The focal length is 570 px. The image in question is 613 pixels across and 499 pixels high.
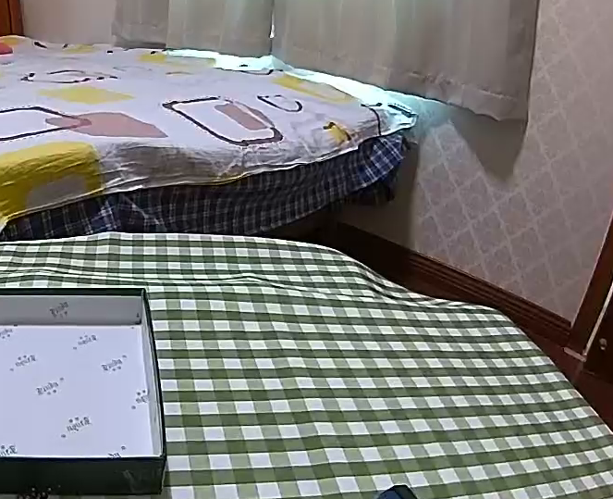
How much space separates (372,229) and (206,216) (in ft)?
3.305

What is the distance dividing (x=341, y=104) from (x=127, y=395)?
136.7 cm

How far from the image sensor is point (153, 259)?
2.155ft

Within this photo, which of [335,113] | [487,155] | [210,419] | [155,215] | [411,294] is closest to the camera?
[210,419]

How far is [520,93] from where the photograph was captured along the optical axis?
1.601 metres

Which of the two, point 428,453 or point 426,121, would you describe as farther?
point 426,121

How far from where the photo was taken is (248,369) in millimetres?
473

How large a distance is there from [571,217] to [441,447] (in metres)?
1.449

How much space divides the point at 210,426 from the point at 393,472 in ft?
0.462

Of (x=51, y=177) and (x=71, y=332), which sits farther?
(x=51, y=177)

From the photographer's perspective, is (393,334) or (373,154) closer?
(393,334)

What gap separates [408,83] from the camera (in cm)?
172.0

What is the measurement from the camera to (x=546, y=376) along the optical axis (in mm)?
569

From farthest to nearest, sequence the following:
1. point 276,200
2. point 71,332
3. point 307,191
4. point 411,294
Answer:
1. point 307,191
2. point 276,200
3. point 411,294
4. point 71,332

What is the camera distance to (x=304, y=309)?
0.584m

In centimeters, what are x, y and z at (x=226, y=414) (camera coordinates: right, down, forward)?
(-5.8, 12.3, 41.4)

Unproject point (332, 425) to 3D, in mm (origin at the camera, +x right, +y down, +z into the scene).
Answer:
(24, 133, 428)

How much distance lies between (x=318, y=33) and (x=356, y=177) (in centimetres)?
55.9

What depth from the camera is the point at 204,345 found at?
1.616ft

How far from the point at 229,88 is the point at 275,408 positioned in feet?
4.031

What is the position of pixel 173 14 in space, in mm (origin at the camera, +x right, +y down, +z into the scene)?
(-450, -908, 2019)

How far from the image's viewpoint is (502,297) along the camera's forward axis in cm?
182.1

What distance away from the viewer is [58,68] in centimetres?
163.8
